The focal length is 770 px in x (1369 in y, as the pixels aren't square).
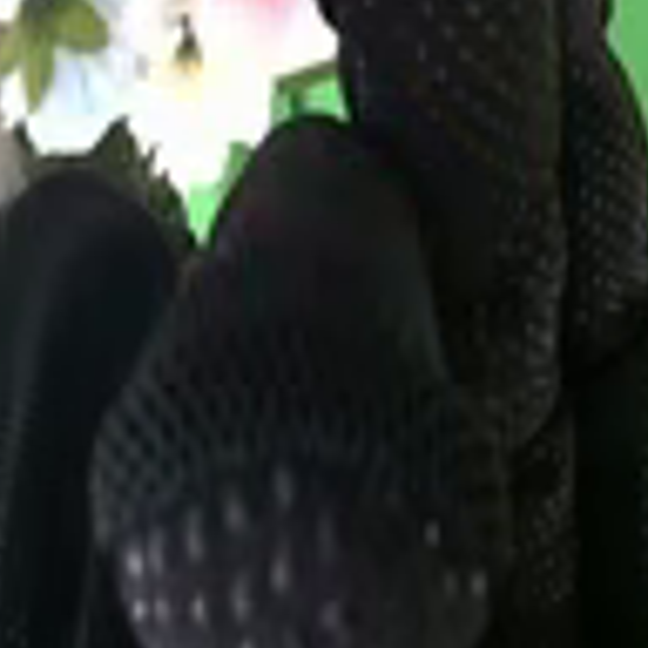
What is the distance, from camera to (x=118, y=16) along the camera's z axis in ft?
0.87

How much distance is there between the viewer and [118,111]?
271 millimetres

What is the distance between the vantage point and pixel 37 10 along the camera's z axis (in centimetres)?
26.0

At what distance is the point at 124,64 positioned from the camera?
26.8cm

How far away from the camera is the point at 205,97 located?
32.9cm

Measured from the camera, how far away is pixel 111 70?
26.3 centimetres
